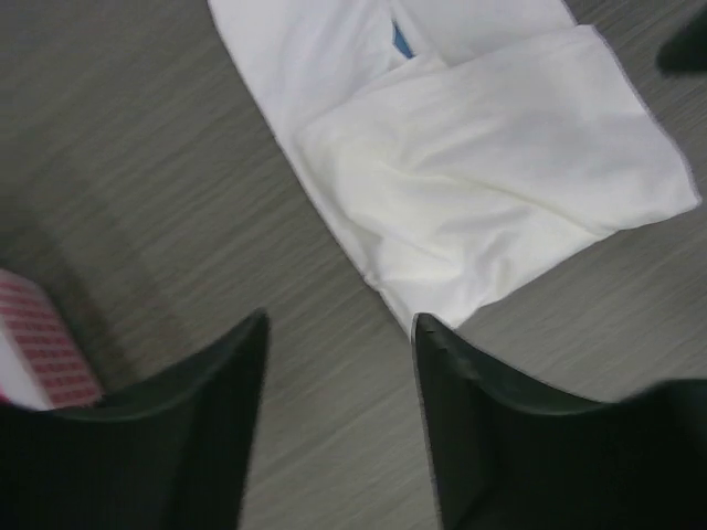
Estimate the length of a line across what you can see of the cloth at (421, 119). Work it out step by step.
Physical span ~ 21.5 cm
Edge pixels: (303, 183), (591, 28)
Span in the image = sqrt((591 - 303)**2 + (183 - 28)**2) = 327 px
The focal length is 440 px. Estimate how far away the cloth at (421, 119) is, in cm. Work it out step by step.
Depth = focal length * physical span / span in the image = 440 * 21.5 / 327 = 28.9 cm
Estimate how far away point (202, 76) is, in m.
0.32
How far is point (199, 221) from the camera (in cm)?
31.7
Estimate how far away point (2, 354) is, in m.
0.21
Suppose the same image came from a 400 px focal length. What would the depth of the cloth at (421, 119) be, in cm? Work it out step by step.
Depth = focal length * physical span / span in the image = 400 * 21.5 / 327 = 26.3 cm
